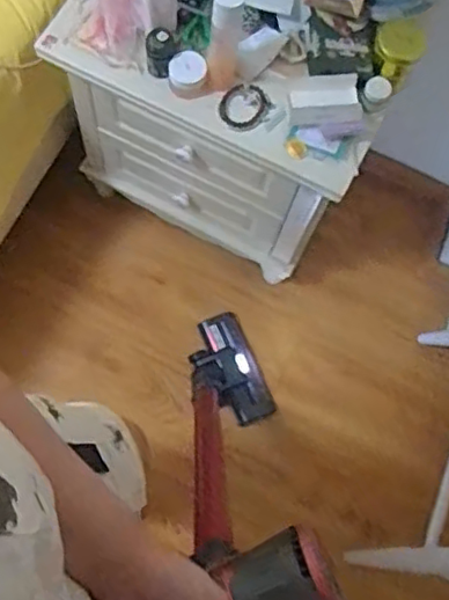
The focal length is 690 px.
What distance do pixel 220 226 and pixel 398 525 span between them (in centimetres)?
64.4

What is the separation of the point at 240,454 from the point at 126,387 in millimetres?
264

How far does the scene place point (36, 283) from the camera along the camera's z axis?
4.738ft

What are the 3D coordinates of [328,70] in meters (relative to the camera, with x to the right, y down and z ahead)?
(0.147, -0.328, 0.971)

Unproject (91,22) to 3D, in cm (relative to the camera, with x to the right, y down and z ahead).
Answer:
(-20.3, -42.5, 101.3)

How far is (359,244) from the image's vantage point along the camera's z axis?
1.48 metres

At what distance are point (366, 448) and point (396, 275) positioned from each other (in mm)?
362

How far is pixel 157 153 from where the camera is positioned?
1183mm

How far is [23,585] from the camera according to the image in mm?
274

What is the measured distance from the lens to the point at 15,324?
1.42 meters

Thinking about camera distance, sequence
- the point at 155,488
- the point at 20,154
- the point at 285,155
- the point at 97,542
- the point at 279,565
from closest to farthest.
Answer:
1. the point at 97,542
2. the point at 279,565
3. the point at 285,155
4. the point at 20,154
5. the point at 155,488

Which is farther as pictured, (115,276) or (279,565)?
(115,276)

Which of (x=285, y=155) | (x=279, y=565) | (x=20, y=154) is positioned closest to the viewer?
(x=279, y=565)

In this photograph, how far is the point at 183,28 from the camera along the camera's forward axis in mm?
1005

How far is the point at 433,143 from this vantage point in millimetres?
1434

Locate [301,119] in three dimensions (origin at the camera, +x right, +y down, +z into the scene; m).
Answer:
(0.108, -0.254, 0.961)

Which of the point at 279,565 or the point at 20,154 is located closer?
the point at 279,565

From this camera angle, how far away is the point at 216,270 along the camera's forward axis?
1488 millimetres

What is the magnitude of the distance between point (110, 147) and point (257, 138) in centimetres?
38.9

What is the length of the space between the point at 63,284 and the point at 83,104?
16.59 inches

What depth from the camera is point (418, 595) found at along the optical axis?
125.3cm

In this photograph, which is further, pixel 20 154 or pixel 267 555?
pixel 20 154

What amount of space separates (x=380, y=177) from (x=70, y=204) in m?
0.67
